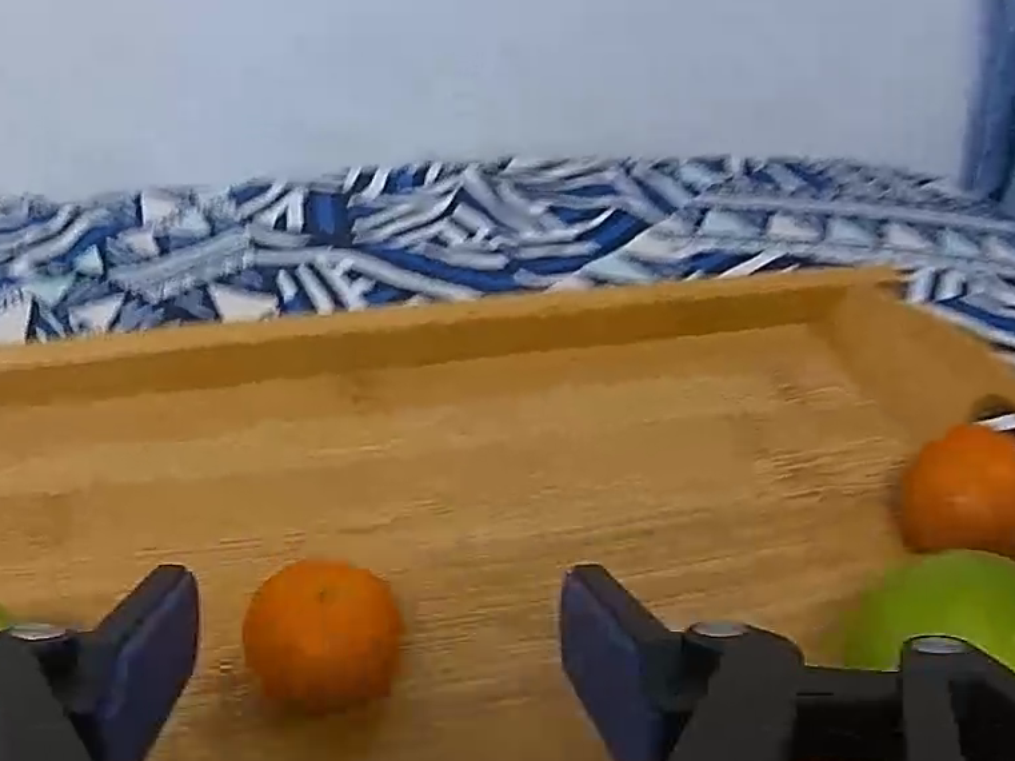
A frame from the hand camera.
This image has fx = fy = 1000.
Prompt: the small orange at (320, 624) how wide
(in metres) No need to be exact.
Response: 0.04 meters

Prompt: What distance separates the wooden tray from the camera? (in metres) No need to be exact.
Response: 0.29 meters

